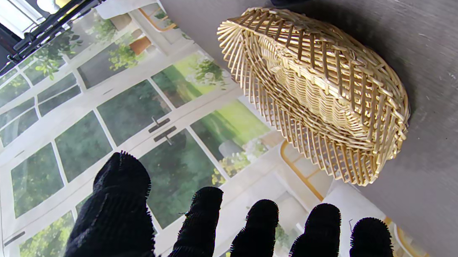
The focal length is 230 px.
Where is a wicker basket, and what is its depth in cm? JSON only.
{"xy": [363, 102], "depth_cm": 20.0}
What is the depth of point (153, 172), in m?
0.641
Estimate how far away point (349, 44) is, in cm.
22.2
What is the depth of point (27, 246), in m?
0.614
